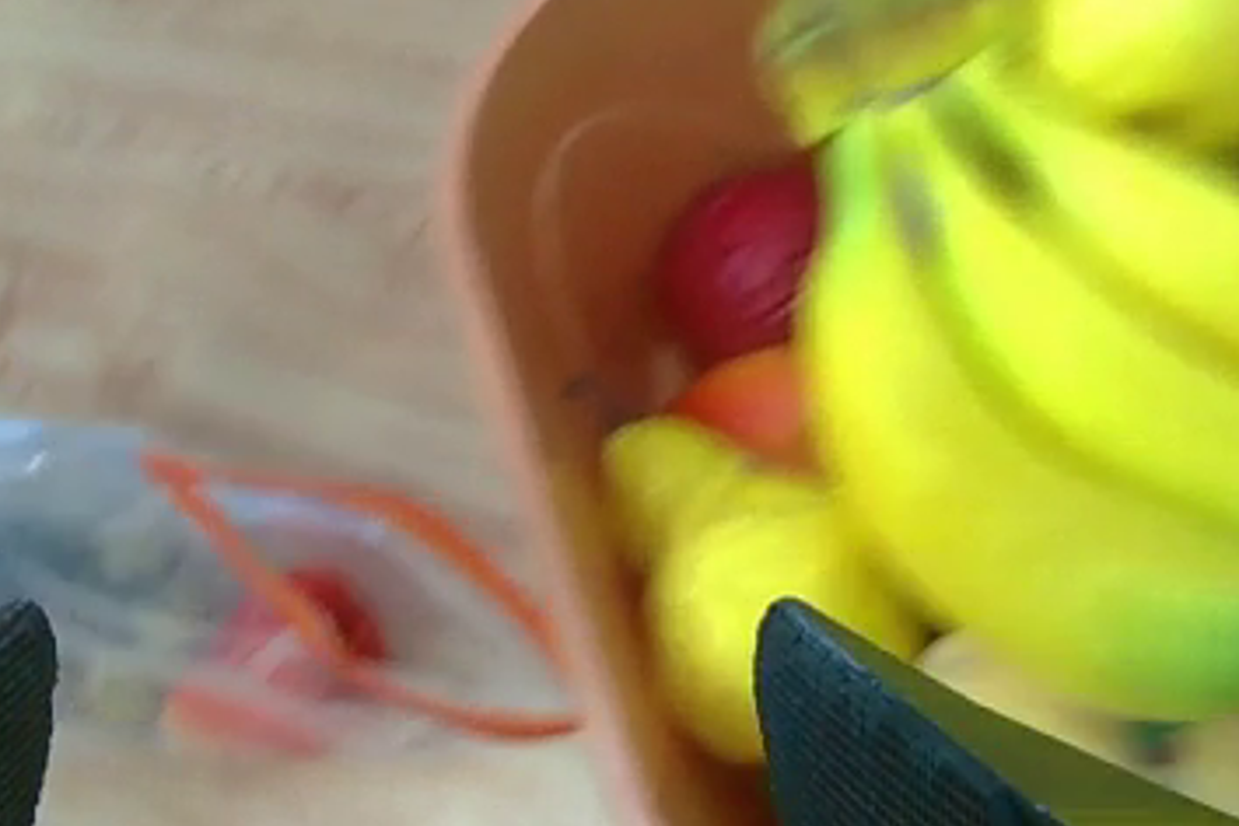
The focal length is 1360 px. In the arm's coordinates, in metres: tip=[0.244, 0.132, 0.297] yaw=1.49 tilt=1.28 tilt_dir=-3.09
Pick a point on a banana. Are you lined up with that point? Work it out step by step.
Banana: pixel (1121, 600)
Spot straight below the gripper: (712, 793)
Gap right in the picture ≈ 0.080 m
Gap up in the picture ≈ 0.021 m
Picture right, in the arm's axes = (cos(yaw), sin(yaw)) = (cos(1.49), sin(1.49)) = (0.081, 0.997)
Picture up, in the arm's axes = (-sin(yaw), cos(yaw)) = (-0.997, 0.081)
Move = gap right × picture right + gap up × picture up = 0.080 × (0.081, 0.997) + 0.021 × (-0.997, 0.081) = (-0.014, 0.081) m
Target = tip + move = (0.244, 0.132) + (-0.014, 0.081) = (0.230, 0.213) m
Distance to move = √((-0.014)² + 0.081²) = 0.082 m
Lined up (within 0.02 m)? 0.082 ≥ 0.02, so no
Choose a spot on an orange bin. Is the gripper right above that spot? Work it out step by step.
Orange bin: pixel (617, 99)
Spot straight below the gripper: (712, 793)
Gap right in the picture ≈ -0.014 m
Gap up in the picture ≈ 0.188 m
Picture right, in the arm's axes = (cos(yaw), sin(yaw)) = (cos(1.49), sin(1.49)) = (0.081, 0.997)
Picture up, in the arm's axes = (-sin(yaw), cos(yaw)) = (-0.997, 0.081)
Move = gap right × picture right + gap up × picture up = -0.014 × (0.081, 0.997) + 0.188 × (-0.997, 0.081) = (-0.189, 0.001) m
Target = tip + move = (0.244, 0.132) + (-0.189, 0.001) = (0.055, 0.133) m
Distance to move = √((-0.189)² + 0.001²) = 0.189 m
Lined up (within 0.02 m)? 0.189 ≥ 0.02, so no
